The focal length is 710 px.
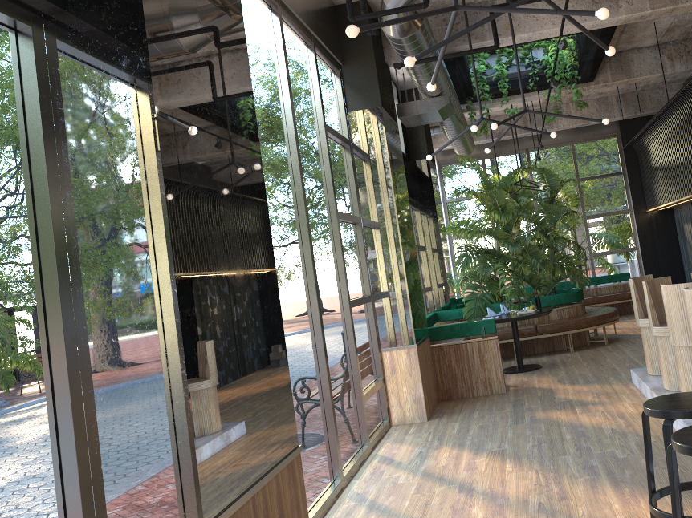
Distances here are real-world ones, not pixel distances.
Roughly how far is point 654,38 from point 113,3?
9.59 metres

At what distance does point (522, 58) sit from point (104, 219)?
9.37 meters

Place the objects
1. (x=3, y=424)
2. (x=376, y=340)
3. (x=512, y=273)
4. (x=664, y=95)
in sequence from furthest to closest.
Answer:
1. (x=664, y=95)
2. (x=512, y=273)
3. (x=376, y=340)
4. (x=3, y=424)

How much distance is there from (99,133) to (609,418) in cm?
505

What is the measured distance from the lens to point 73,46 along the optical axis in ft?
8.55

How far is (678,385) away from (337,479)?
3027mm

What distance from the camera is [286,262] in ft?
16.7

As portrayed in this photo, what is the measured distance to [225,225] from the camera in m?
2.98

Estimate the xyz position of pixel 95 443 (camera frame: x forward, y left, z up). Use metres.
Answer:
(2.58, 0.84, -0.62)

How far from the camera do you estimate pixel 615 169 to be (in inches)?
574

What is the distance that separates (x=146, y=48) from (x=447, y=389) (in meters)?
6.39

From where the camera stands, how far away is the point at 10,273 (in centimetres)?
241

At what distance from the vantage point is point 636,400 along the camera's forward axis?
6.58m

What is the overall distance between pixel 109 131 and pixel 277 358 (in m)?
1.30

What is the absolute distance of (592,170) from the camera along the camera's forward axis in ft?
48.2

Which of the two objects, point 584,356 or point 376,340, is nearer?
point 376,340

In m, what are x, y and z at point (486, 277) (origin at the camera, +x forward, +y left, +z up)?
(10.94, -2.19, -0.30)

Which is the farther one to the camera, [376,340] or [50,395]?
[376,340]

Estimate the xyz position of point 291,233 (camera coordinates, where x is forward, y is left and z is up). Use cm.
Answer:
(526, 39, 19)

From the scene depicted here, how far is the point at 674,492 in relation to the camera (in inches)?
113

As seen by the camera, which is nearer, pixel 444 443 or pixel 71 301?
pixel 71 301

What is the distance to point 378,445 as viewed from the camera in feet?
21.7

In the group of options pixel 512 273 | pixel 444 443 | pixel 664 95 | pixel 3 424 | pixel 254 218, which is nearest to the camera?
pixel 3 424
